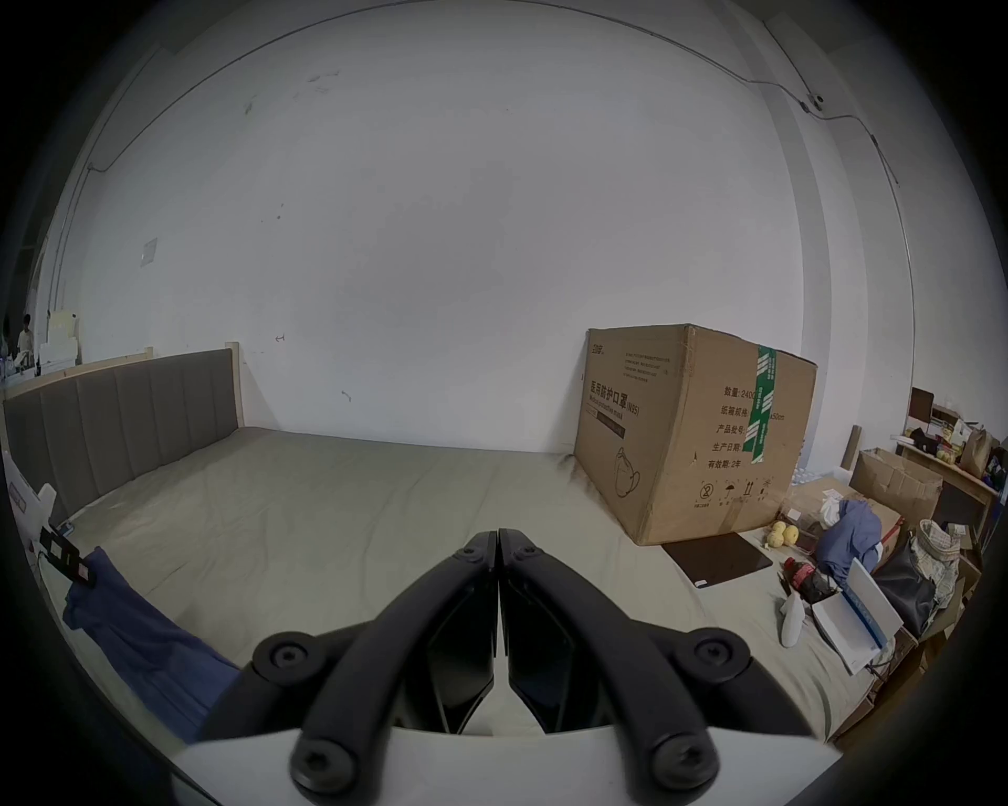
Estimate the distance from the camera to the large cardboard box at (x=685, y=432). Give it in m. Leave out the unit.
0.532

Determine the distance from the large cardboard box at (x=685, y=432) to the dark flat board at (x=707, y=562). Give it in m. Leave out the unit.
0.310

